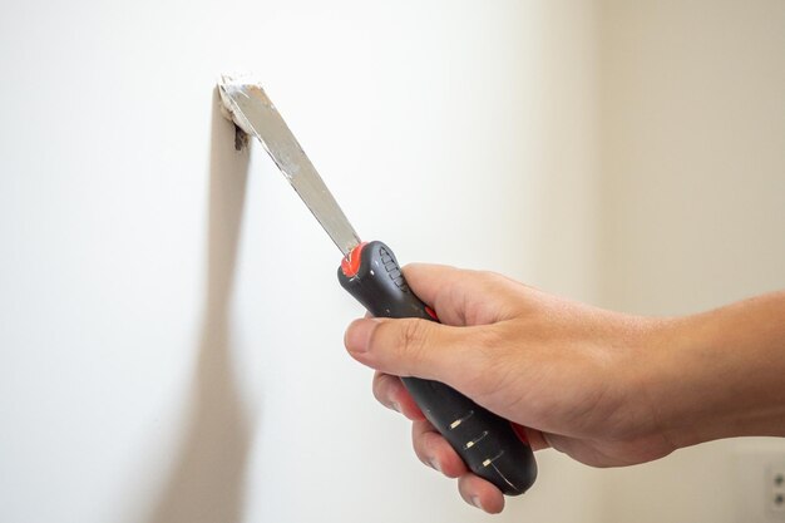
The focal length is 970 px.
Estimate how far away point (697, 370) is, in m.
0.370
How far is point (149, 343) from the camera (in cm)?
35.4
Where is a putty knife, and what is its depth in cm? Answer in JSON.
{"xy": [384, 299], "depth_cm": 38.6}
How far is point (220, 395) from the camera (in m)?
0.384
